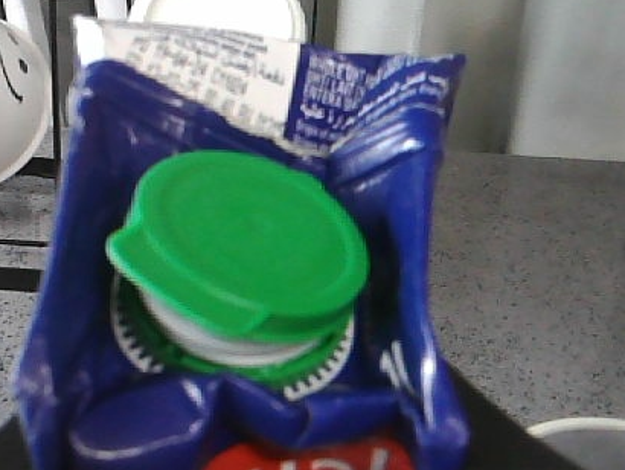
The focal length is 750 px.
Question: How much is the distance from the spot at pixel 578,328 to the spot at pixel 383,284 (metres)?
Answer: about 0.329 metres

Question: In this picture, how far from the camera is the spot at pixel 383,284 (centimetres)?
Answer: about 9.3 centimetres

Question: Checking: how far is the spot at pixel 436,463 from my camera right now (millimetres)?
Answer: about 82 millimetres

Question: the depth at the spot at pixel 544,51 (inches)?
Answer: about 20.8 inches

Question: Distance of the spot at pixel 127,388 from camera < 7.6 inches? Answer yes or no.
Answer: yes

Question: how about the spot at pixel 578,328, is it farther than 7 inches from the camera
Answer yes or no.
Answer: yes

